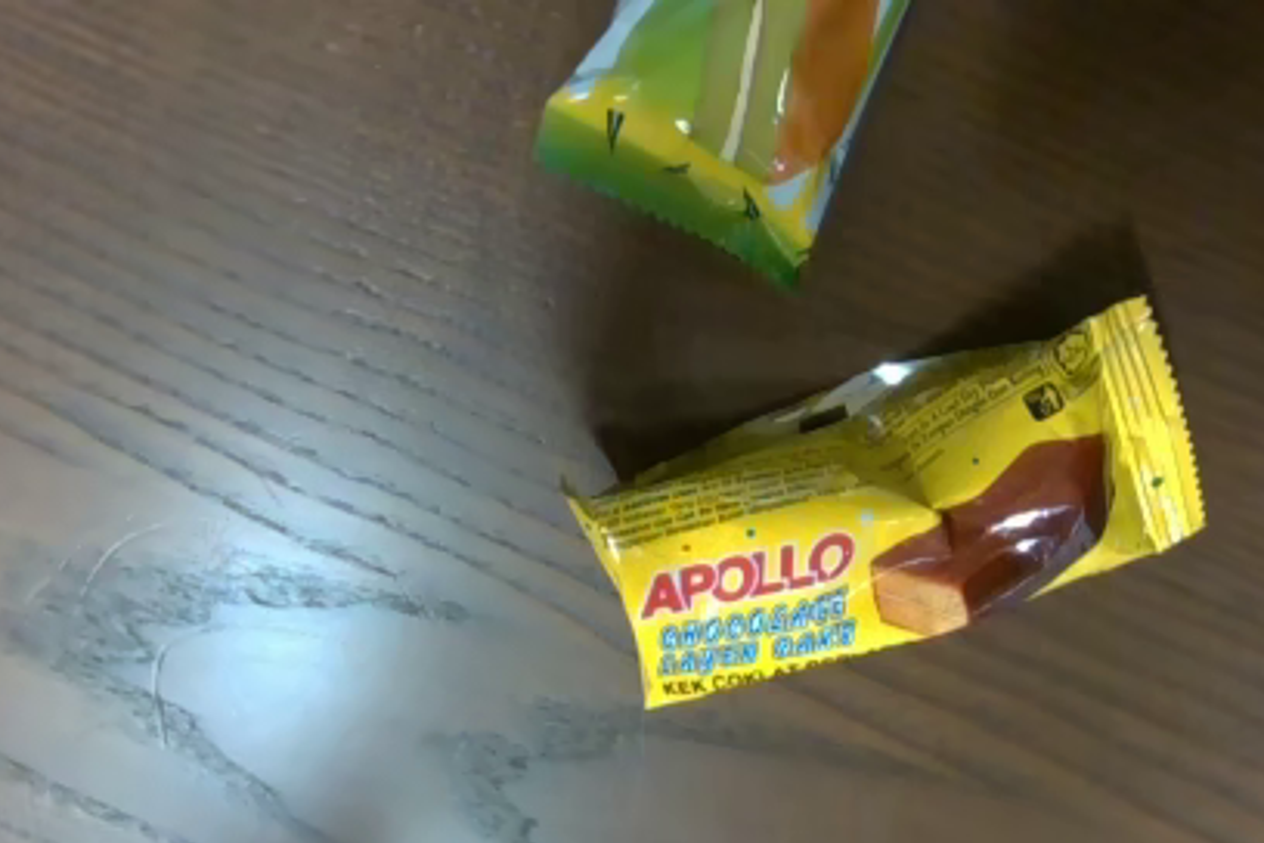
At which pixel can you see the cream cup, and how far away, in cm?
This image doesn't seem to have a cream cup in it.
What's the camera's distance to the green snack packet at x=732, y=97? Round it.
16 cm
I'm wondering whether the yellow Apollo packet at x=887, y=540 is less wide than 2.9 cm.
no
